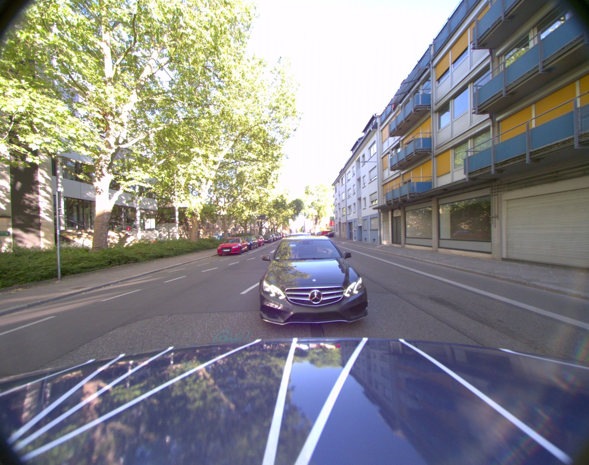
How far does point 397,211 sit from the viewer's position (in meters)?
18.2

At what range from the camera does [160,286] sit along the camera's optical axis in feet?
23.9

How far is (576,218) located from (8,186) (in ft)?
85.9

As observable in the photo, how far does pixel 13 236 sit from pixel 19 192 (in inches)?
105

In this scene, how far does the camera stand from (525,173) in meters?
7.55

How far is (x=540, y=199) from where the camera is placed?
24.4 feet

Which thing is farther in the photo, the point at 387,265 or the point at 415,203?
the point at 415,203

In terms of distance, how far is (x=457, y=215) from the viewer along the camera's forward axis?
1670 centimetres

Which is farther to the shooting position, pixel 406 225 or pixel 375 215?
pixel 375 215

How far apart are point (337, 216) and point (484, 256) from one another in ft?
117

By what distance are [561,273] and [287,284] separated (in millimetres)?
9602

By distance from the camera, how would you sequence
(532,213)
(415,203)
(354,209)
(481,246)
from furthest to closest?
(354,209), (415,203), (481,246), (532,213)

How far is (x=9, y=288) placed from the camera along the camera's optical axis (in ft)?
20.7

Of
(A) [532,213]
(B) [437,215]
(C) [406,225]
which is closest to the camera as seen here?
(A) [532,213]

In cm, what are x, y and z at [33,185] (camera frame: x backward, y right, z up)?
(-1320, -1671, 313)

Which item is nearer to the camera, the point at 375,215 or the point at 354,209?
the point at 375,215

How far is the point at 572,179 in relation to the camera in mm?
6538

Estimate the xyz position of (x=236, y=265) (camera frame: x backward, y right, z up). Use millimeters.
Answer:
(-11465, -3253, -1690)

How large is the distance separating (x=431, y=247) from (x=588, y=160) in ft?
26.6

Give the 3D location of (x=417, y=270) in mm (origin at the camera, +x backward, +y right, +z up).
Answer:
(-8905, 5246, -1523)

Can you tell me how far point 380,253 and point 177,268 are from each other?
13.6 m

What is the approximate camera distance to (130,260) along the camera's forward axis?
10799 millimetres

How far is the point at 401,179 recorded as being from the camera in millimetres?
17107
